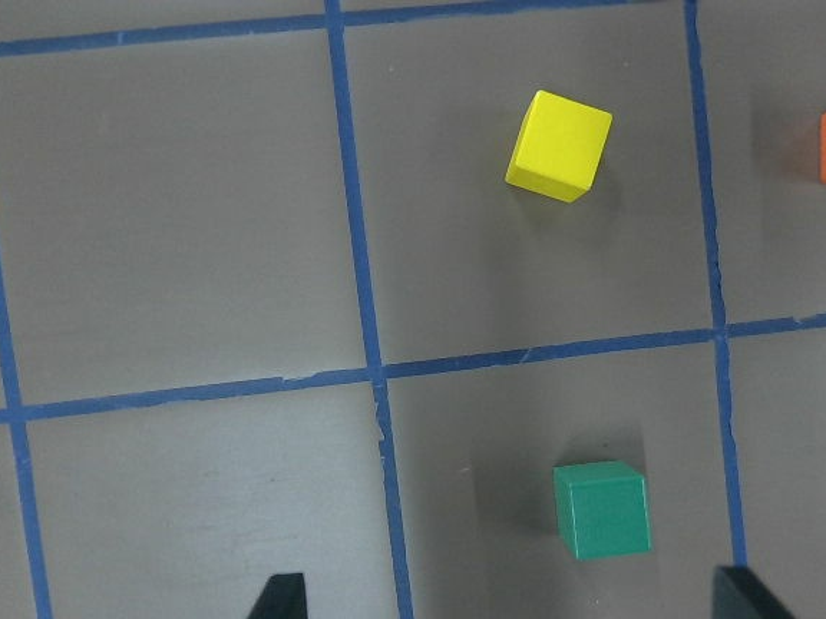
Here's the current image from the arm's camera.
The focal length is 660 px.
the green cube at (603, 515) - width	6 centimetres.
